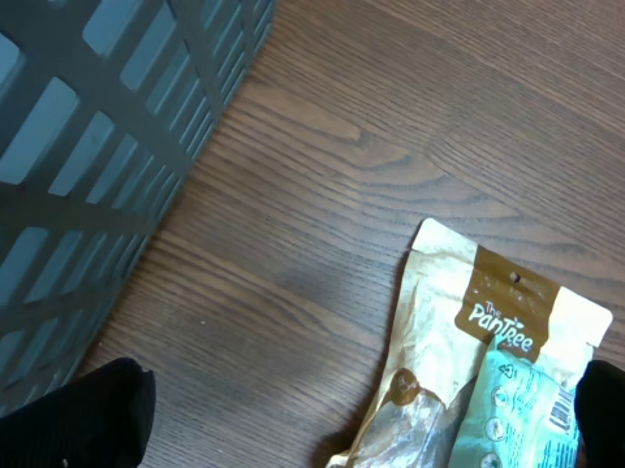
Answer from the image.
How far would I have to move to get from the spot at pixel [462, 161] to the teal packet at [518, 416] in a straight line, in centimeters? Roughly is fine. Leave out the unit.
17

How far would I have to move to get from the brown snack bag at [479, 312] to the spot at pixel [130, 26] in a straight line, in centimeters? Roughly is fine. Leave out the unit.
24

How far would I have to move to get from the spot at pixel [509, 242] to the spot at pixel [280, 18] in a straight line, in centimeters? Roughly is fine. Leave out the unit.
23

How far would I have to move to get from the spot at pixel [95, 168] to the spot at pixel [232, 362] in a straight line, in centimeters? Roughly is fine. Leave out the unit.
17

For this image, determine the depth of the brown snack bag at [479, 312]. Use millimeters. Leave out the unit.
270

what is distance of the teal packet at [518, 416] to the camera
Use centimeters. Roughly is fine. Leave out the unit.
24

